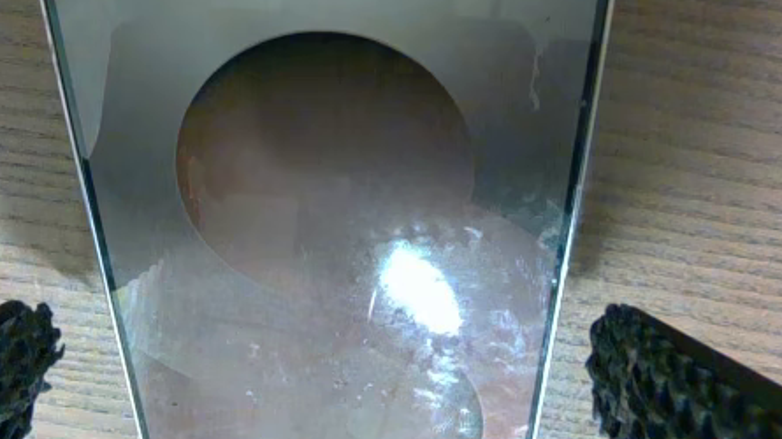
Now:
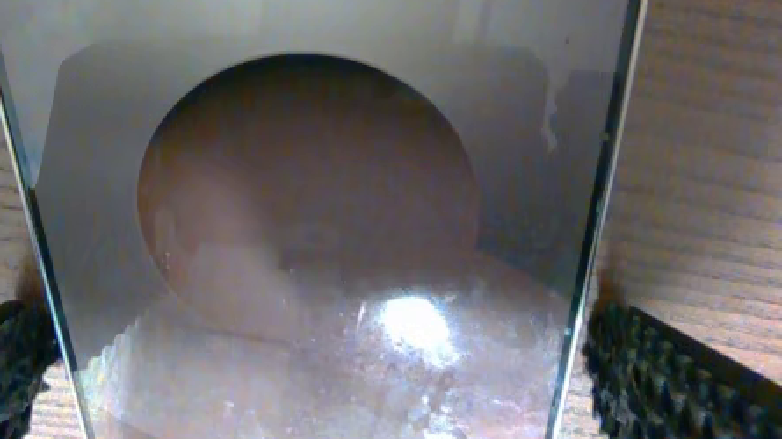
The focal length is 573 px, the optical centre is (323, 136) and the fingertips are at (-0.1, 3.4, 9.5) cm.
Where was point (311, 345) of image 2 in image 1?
[328, 291]
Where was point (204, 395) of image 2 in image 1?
[232, 337]
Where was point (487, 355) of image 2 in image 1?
[483, 301]
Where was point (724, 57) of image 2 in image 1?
[694, 33]
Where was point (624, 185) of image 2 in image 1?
[600, 147]
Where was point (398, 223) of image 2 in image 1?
[403, 183]
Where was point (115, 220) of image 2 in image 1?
[153, 181]
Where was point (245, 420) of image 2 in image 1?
[268, 361]
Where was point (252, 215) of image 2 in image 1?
[275, 170]
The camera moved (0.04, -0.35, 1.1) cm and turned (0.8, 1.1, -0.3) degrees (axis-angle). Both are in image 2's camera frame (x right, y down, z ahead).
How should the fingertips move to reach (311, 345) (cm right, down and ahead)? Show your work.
Match in image 1: (328, 291)
Lens distortion: small
With the camera's turn undone = (328, 291) rotated by (-0.8, -1.1, 0.3) degrees = (316, 300)
Shift in y = 300 − 345 = -45 px
Pixels from centre = 300 − 136 = 164 px
Depth = (focal length × move down − pixels from centre × move ahead) / shift = (573 × (-0.35) − 164 × 1.1) / (-45) = (-200.55 − 180.4) / (-45) = -380.95 / (-45) = 8.5 cm
Right of the camera = (x − centre x) × depth / focal length = (311 − 323) × 8.5 / 573 = -0.2 cm
Down from the camera = (y − centre y) × depth / focal length = (345 − 136) × 8.5 / 573 = 3.1 cm
From the fingertips = (right, down, depth) − fingertips = (-0.2, 3.1, 8.5) − (-0.1, 3.4, 9.5) = (-0.1, -0.3, -1.0) cm
Would the fingertips close on that exact spot? yes
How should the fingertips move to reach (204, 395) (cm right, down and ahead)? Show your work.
Match in image 1: (232, 337)
Lens distortion: small
With the camera's turn undone = (232, 337) rotated by (-0.8, -1.1, 0.3) degrees = (219, 346)
Shift in y = 346 − 395 = -49 px
Pixels from centre = 346 − 136 = 210 px
Depth = (focal length × move down − pixels from centre × move ahead) / shift = (573 × (-0.35) − 210 × 1.1) / (-49) = (-200.55 − 231) / (-49) = -431.55 / (-49) = 8.8 cm
Right of the camera = (x − centre x) × depth / focal length = (204 − 323) × 8.8 / 573 = -1.8 cm
Down from the camera = (y − centre y) × depth / focal length = (395 − 136) × 8.8 / 573 = 4.0 cm
From the fingertips = (right, down, depth) − fingertips = (-1.8, 4.0, 8.8) − (-0.1, 3.4, 9.5) = (-1.7, 0.6, -0.7) cm
Would the fingertips close on that exact spot? yes
